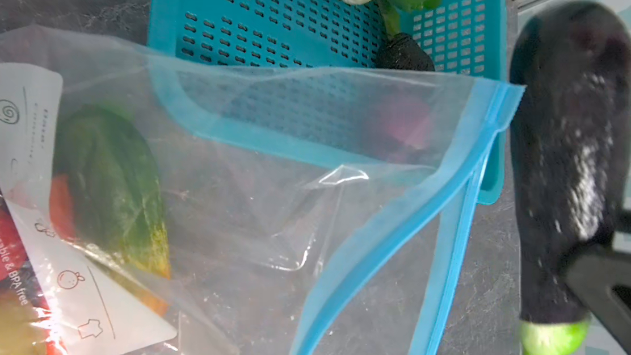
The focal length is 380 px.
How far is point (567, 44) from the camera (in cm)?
14.0
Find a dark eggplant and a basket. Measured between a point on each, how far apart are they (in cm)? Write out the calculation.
Dark eggplant: pixel (575, 62), depth ≈ 13.9 cm
Basket: pixel (234, 10), depth ≈ 32.6 cm
Offset across the image ≈ 18.2 cm
Depth offset = 32.6 - 13.9 = 18.7 cm
Straight-line distance = sqrt(offset across the image^2 + depth offset^2) = sqrt(18.2^2 + 18.7^2) = 26.1 cm
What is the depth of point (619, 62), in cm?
13.6
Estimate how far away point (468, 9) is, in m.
0.420
